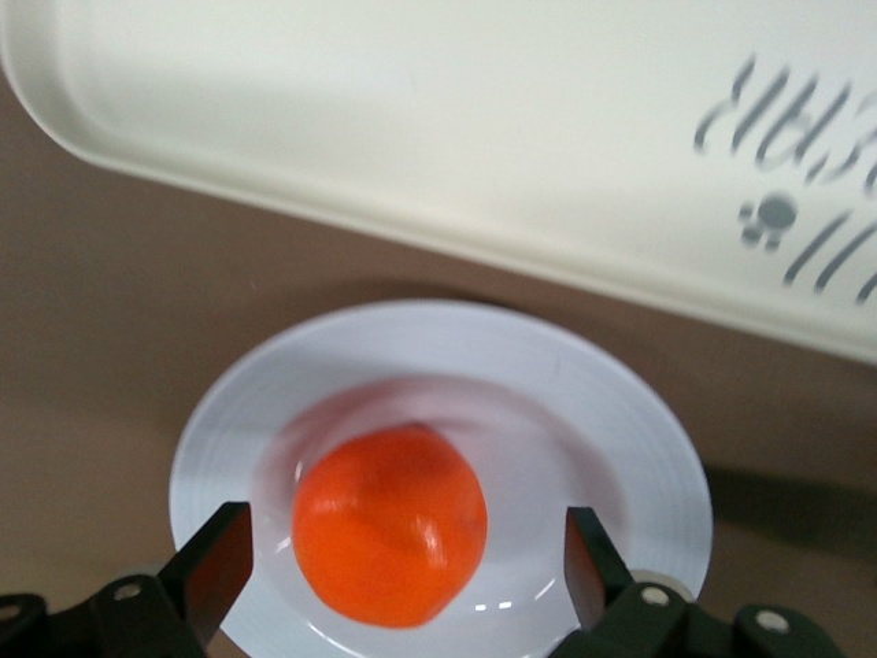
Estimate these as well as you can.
Before grasping the plate near 558,428, what lateral and vertical alignment move is needed in centimeters? Count right and up as positive. Answer: 5.7, 1.9
How far ahead, along the approach direction, is the plate near 558,428 from the gripper fingers in centimeters? Answer: 5.4
How far forward is the orange, measured from the fingertips along where the gripper points in centimeters? Answer: 3.5
For the orange, what's the left/right correction for the gripper in centimeters? Use signs: + is right. Answer: -0.9
